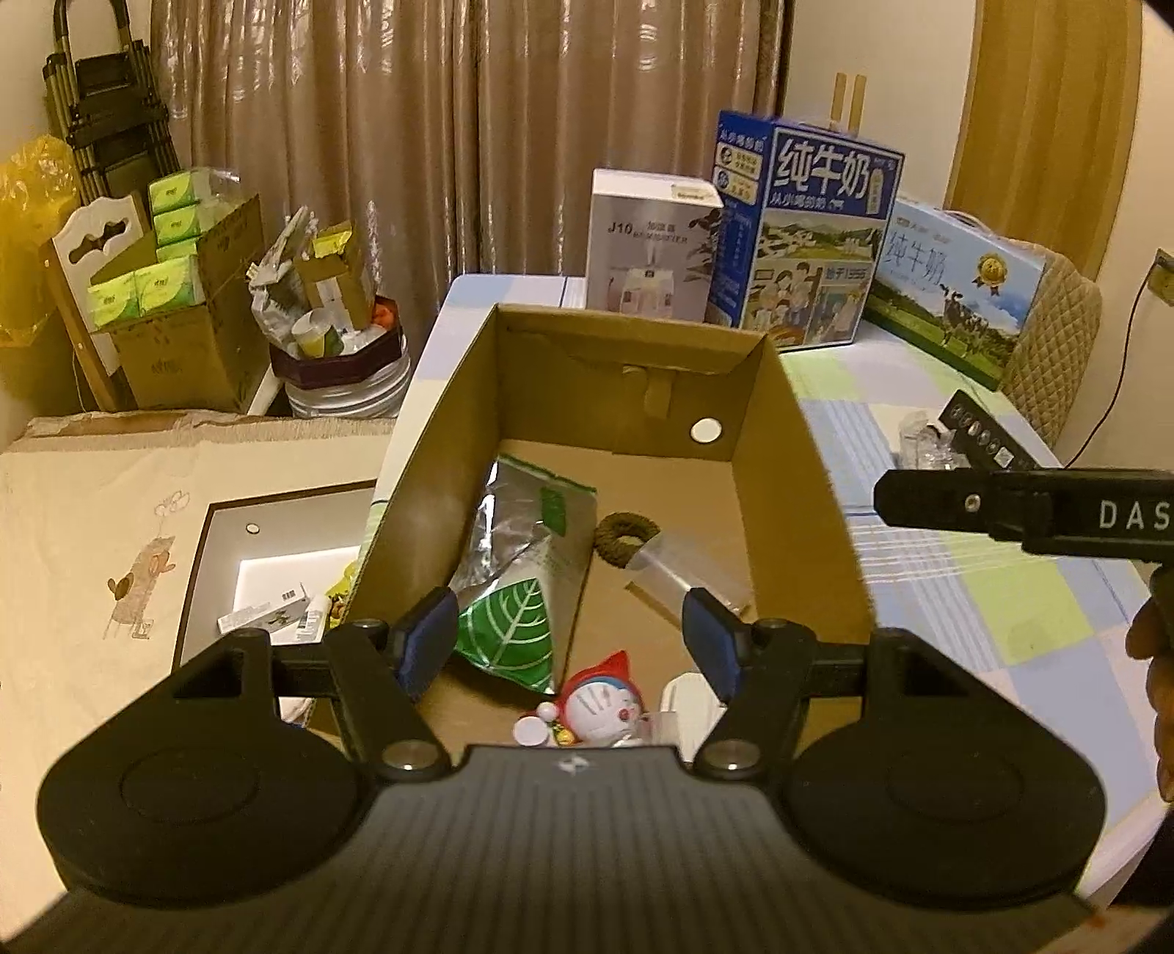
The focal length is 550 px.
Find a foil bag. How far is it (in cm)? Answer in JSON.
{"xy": [525, 566], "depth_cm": 32.5}
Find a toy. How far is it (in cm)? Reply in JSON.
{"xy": [602, 709], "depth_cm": 25.4}
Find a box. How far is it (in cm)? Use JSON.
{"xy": [800, 470], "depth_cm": 30.6}
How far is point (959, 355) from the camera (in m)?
0.647
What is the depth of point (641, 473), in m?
0.455
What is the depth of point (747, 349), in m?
0.397
